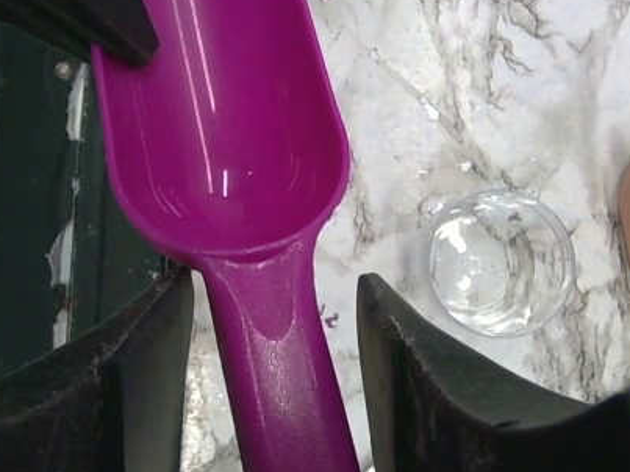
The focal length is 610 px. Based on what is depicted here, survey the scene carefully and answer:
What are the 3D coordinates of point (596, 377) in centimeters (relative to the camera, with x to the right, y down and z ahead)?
(17.6, 8.8, 39.2)

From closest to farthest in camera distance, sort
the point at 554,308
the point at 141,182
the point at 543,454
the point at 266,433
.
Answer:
the point at 543,454
the point at 266,433
the point at 141,182
the point at 554,308

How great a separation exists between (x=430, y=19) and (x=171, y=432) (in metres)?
0.358

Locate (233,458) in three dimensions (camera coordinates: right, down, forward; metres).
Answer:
(-0.052, 0.142, 0.396)

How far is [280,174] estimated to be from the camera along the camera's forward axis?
0.165m

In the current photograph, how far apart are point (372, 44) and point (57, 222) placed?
24.4 cm

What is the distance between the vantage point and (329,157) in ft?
0.486

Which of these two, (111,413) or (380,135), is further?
(380,135)

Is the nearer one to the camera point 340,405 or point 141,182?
point 340,405

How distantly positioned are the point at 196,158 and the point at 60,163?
278 millimetres

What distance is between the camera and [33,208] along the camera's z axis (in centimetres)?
40.8

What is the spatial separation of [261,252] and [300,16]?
0.237ft

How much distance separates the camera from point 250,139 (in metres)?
0.173

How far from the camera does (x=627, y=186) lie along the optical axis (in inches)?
14.84

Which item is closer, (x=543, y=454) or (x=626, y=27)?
(x=543, y=454)

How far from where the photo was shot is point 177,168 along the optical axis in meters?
0.166

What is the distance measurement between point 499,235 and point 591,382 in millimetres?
107

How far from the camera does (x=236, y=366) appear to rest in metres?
0.121

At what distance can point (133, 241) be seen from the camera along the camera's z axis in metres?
0.407

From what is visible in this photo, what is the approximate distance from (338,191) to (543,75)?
12.51 inches

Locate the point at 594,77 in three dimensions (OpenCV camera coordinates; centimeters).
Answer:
(18.4, -10.5, 40.3)

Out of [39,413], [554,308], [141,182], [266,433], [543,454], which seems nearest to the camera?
[543,454]

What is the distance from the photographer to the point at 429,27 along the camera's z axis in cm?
40.8
